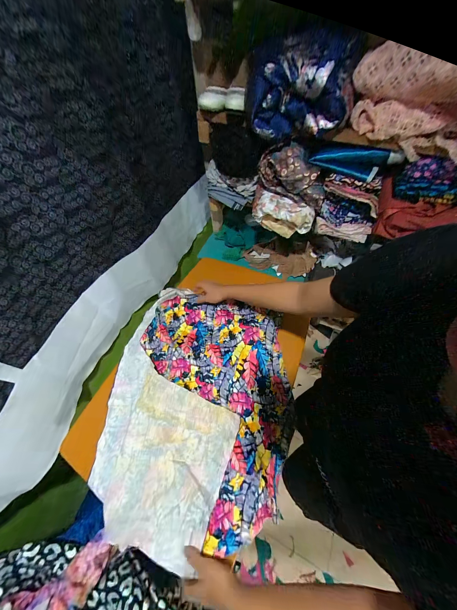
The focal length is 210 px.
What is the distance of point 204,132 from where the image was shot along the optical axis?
683 millimetres

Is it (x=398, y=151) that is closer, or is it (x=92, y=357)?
(x=398, y=151)

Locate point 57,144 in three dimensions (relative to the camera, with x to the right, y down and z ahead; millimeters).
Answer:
(-337, -316, 409)

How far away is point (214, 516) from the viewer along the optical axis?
410 millimetres

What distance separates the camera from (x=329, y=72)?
1.565 ft

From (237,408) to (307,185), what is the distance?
0.666 metres

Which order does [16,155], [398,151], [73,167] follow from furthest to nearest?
1. [398,151]
2. [73,167]
3. [16,155]

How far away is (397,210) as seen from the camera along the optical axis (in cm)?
60.4

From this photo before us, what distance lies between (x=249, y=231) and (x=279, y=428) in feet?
2.895

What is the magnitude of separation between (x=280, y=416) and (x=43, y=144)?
75.3 cm

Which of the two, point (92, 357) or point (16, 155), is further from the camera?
point (92, 357)

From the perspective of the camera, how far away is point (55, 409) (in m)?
0.576

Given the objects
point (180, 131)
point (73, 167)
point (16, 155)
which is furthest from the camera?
point (180, 131)

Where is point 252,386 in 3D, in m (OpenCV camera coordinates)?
(0.059, 0.198, 0.504)

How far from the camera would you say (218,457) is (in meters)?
0.463

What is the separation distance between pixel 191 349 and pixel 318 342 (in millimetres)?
1081

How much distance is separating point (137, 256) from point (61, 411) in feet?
1.642

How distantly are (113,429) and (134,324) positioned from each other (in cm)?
43.0

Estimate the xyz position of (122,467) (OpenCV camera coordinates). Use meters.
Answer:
(-0.242, 0.371, 0.474)

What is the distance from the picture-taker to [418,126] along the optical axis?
49.9cm

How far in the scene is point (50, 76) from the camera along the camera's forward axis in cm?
36.0

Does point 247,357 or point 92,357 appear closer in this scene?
point 247,357

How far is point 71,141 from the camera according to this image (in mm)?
425
